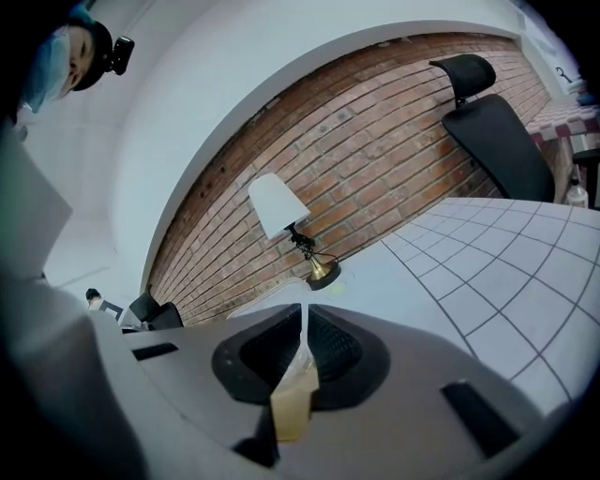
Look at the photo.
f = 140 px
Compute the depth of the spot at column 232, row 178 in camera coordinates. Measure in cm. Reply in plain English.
Around 58.9 centimetres.
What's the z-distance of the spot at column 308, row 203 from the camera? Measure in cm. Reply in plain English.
Approximately 53.3 centimetres.
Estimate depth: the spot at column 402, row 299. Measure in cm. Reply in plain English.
About 20.1 centimetres.
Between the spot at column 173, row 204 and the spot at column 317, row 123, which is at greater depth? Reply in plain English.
The farther one is the spot at column 173, row 204.
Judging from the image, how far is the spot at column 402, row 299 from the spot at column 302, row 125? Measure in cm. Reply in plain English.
I'd say 62.7 centimetres.
